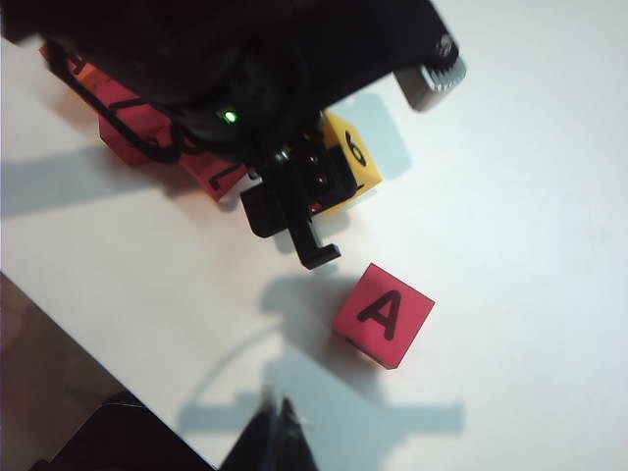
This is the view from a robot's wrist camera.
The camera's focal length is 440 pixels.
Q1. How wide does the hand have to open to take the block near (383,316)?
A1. Roughly 1.9 inches.

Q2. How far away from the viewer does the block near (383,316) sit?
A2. Roughly 11.6 inches.

